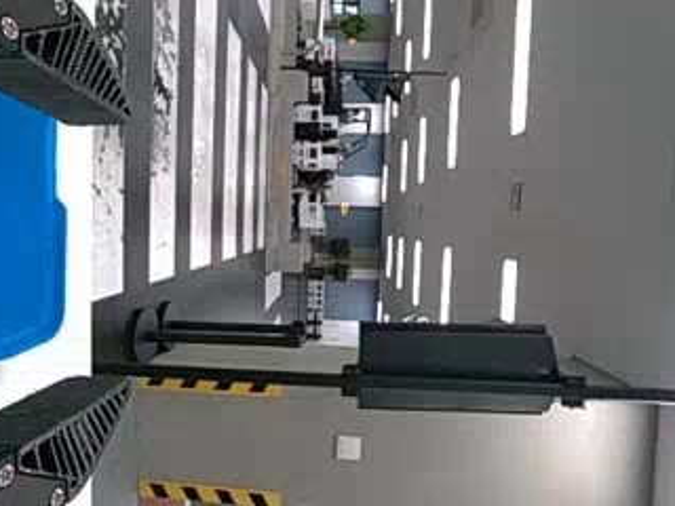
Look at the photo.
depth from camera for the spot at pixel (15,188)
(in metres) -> That's 0.363 m.
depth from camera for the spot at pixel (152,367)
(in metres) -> That's 1.650 m.
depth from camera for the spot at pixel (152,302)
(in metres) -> That's 2.600 m.
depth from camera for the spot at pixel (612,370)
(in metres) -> That's 2.809 m.
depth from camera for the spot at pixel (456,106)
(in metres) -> That's 6.588 m.
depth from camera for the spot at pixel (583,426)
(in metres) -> That's 2.426 m.
